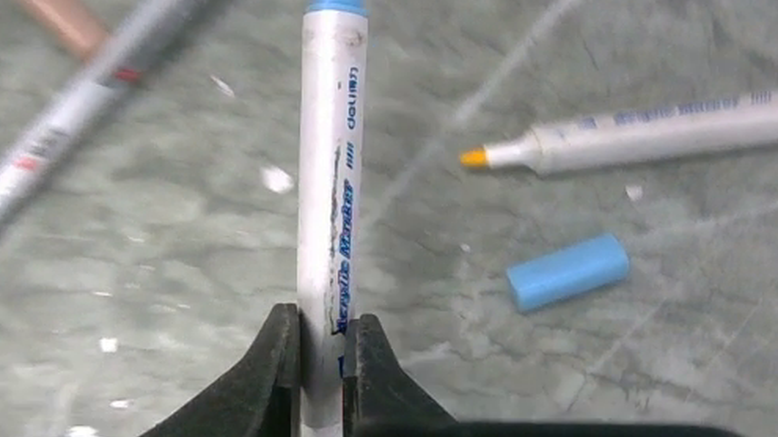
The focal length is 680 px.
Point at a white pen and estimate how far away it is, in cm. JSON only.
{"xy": [335, 13], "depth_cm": 13.3}
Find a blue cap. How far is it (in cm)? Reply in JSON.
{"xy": [566, 272], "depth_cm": 18.0}
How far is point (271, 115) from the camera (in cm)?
19.0
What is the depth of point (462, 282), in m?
0.190
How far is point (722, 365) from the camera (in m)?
0.187
